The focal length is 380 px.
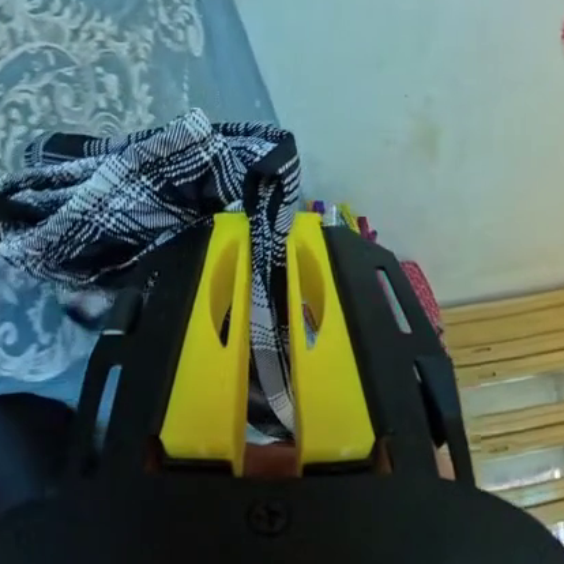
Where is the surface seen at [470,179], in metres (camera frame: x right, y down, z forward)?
(0.956, -0.493, 1.734)

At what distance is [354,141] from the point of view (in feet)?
5.410

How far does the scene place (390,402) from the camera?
2.86 inches

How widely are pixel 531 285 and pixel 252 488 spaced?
2877mm

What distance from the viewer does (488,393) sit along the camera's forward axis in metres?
2.432

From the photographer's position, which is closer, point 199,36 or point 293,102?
point 199,36

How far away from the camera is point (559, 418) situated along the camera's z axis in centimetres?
214.1

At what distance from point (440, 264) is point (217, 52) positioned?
180.5 centimetres

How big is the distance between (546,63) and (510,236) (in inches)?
41.07

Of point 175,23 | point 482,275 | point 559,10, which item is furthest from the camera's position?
point 482,275

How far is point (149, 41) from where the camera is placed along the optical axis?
696mm

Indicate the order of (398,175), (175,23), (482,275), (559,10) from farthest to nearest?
(482,275) > (398,175) > (559,10) > (175,23)

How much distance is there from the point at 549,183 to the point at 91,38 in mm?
2102

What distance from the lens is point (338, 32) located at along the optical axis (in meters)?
1.256

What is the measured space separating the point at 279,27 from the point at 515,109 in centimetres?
110.2

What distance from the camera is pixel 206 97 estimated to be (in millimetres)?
958

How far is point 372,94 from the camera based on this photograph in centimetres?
145.8

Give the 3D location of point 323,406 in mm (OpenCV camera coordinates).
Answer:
(8, 24, 73)

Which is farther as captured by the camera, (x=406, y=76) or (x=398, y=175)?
(x=398, y=175)

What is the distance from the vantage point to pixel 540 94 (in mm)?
1330

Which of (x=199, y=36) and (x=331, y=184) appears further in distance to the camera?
(x=331, y=184)

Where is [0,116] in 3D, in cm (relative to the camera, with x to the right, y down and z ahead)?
(-34.3, -19.0, 35.4)

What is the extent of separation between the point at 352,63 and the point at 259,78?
1.275 feet
